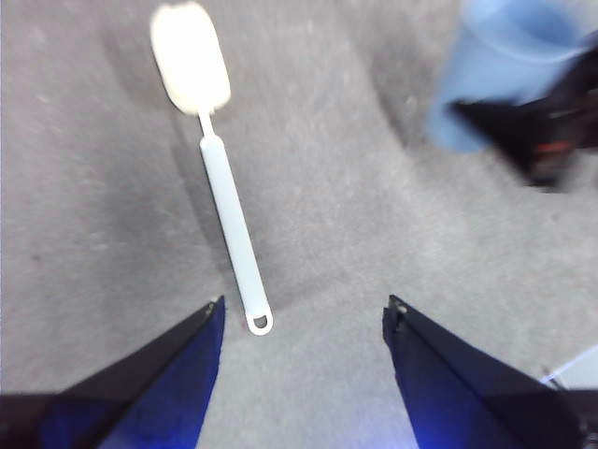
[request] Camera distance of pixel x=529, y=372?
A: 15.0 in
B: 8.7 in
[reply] A
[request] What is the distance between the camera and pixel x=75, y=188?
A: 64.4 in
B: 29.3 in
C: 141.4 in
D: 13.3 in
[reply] D
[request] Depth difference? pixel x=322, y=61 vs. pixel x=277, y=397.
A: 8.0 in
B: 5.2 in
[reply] B
